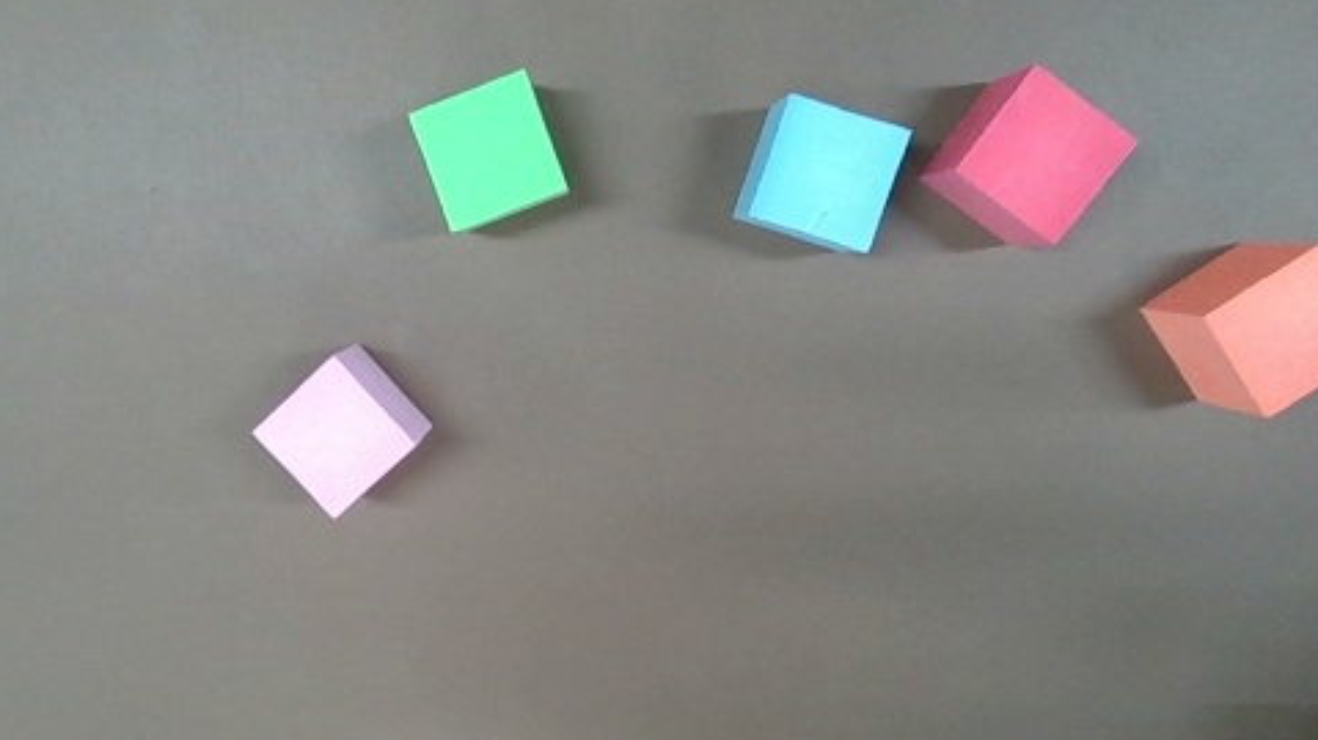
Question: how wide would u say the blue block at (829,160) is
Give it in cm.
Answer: 6.6 centimetres

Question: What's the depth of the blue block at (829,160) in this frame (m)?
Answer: 0.503 metres

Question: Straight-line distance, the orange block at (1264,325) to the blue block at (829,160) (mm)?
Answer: 223 millimetres

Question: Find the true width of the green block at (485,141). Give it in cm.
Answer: 5.9 centimetres

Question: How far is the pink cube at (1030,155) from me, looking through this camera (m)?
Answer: 0.498 metres

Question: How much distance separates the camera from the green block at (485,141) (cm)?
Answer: 50.9 centimetres

